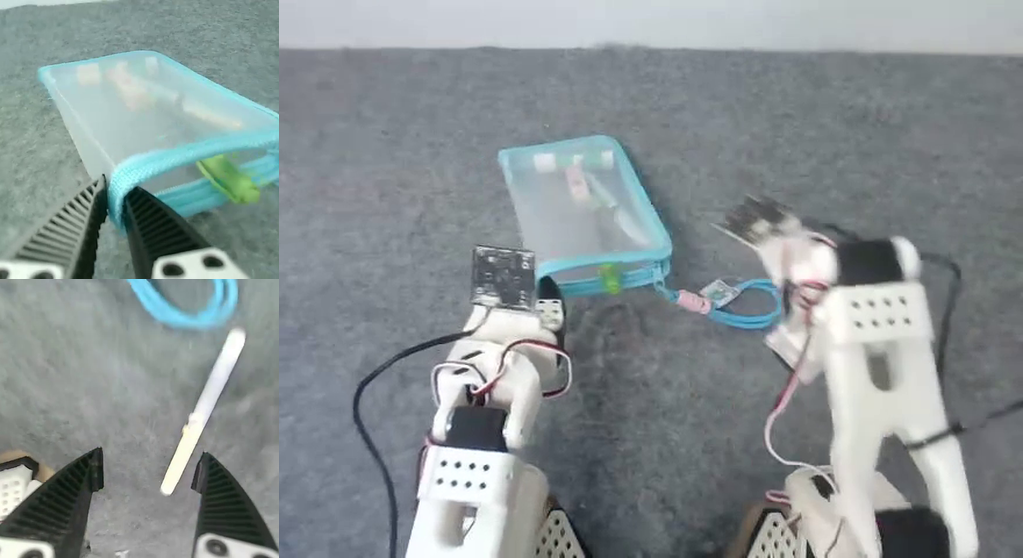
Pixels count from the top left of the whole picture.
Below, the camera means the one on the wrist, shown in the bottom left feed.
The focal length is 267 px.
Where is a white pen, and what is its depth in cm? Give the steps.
Location: (205, 409)
Endpoints: (162, 493), (241, 329)
Span in pixels = √((241 − 162)² + (493 − 329)²) = 182 px
True span ≈ 14.9 cm
Depth = focal length × true span ÷ span in pixels = 267 × 14.9 ÷ 182 = 21.9 cm
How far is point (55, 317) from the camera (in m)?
0.180
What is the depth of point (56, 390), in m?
0.202
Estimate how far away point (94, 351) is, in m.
0.189
